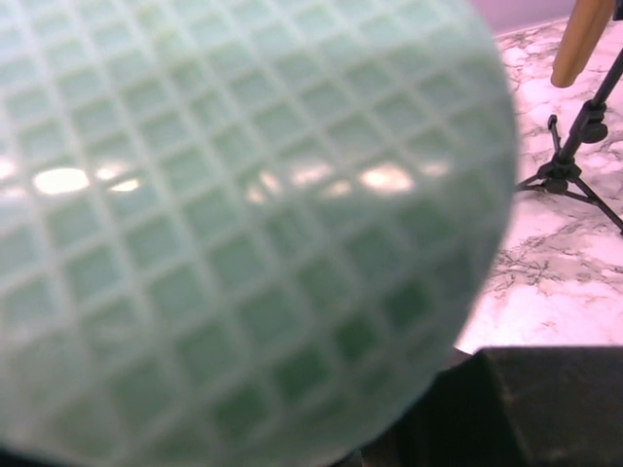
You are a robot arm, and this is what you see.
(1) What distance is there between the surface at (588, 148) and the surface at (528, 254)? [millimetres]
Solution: around 175 mm
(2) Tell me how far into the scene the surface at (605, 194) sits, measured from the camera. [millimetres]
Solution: around 469 mm
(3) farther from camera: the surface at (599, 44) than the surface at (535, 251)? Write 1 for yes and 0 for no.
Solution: 1
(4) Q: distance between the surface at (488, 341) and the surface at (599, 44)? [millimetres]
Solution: around 477 mm
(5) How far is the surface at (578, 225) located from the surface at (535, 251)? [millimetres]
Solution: around 63 mm
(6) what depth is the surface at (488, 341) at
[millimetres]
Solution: around 434 mm
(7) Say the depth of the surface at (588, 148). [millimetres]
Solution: around 498 mm
